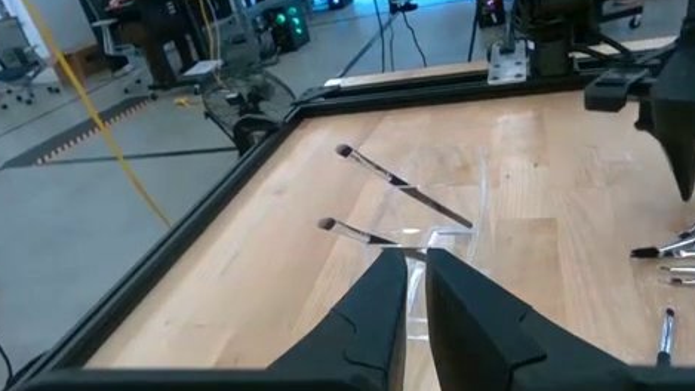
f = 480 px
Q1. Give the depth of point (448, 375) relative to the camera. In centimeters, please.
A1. 8.7 centimeters

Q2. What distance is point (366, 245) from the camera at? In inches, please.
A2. 16.5 inches

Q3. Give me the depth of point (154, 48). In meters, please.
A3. 4.093 meters

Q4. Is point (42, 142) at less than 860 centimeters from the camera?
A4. Yes

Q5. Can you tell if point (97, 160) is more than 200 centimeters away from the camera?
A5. Yes

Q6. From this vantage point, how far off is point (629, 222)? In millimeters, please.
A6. 365 millimeters

